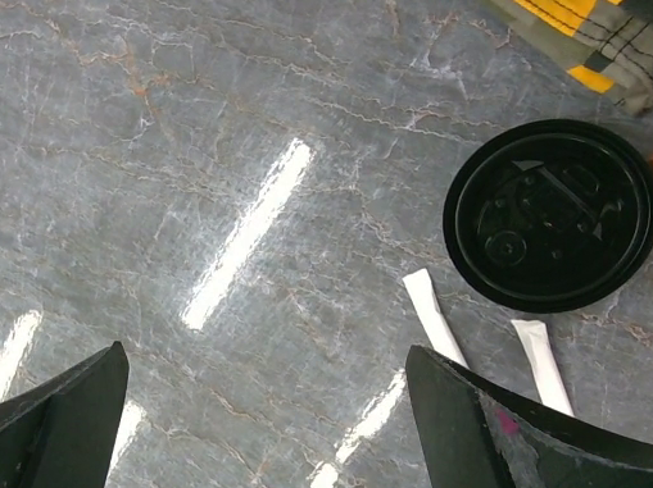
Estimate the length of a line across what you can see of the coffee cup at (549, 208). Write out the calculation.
Physical span ≈ 9.0 cm
Edges: (528, 123), (575, 308)
Apparent span = √((575 - 528)² + (308 - 123)²) = 191 px
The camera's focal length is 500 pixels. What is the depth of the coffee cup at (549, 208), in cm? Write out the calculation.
Depth = focal length × physical span / apparent span = 500 × 9.0 / 191 = 23.6 cm
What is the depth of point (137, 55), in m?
0.322
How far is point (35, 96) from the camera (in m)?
0.355
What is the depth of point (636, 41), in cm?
21.2
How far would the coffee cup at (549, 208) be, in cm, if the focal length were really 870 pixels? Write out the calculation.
Depth = focal length × physical span / apparent span = 870 × 9.0 / 191 = 41.0 cm
